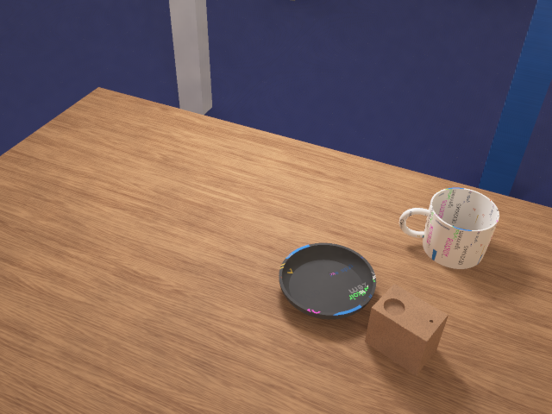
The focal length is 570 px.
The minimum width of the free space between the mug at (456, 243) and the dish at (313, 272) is 8.7 cm.
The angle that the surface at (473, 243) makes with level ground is 89°.
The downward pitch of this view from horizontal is 41°.
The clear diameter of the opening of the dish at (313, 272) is 13.0 cm.
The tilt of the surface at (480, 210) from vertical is 1°.
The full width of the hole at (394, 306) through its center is 2.7 cm.
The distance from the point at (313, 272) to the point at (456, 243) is 21.3 cm.
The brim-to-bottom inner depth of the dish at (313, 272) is 2.1 cm.
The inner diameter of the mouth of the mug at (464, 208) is 9.5 cm.
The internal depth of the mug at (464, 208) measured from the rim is 7.4 cm.
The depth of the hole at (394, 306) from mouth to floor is 0.7 cm.
